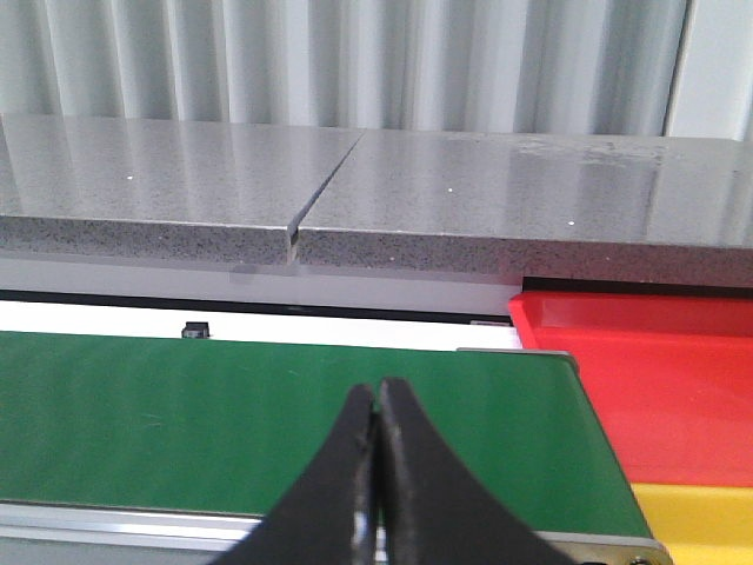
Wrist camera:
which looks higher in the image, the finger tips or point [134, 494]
the finger tips
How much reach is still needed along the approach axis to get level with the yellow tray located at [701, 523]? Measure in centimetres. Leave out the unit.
15.8
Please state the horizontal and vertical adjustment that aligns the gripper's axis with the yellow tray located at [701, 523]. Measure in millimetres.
right by 179; down by 176
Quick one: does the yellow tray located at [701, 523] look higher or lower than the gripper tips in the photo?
lower
